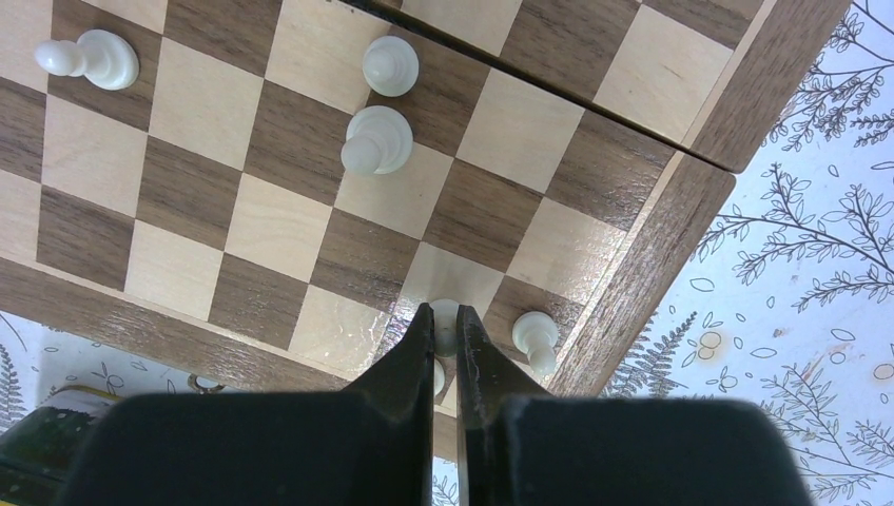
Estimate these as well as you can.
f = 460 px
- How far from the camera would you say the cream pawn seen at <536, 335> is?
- 15.4 cm.
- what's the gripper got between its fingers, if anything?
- It has a small white game piece between its fingertips.
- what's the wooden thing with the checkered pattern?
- It's a chessboard.
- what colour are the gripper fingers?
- Black or dark grey
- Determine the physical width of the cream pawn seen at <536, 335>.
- 1.4 cm.
